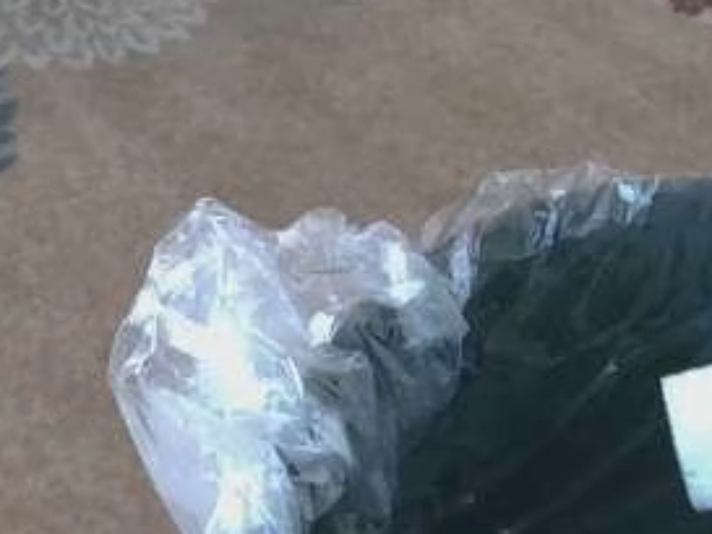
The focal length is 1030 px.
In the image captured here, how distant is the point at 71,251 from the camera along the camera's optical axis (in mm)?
727

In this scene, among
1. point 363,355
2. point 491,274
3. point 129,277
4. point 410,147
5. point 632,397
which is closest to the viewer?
point 363,355

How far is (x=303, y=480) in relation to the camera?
0.18 m

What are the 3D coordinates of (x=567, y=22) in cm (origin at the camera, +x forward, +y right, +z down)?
(104.0, 19.6, -23.1)

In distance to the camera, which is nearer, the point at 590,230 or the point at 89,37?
the point at 590,230

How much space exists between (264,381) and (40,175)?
64.5cm

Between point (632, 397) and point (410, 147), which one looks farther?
point (410, 147)

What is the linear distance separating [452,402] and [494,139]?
0.69 metres

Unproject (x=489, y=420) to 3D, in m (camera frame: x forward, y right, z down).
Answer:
(0.232, 0.029, 0.034)

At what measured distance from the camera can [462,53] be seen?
977 millimetres

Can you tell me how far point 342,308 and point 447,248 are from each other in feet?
0.11

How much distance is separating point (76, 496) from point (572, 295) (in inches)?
16.98

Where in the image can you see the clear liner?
(262, 365)

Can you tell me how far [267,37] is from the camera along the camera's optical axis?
3.127ft

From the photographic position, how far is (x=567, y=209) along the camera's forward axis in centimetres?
22.8

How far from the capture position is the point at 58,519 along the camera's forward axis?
0.57 m

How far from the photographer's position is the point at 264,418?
0.588 ft

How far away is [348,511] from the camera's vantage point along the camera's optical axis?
0.19m
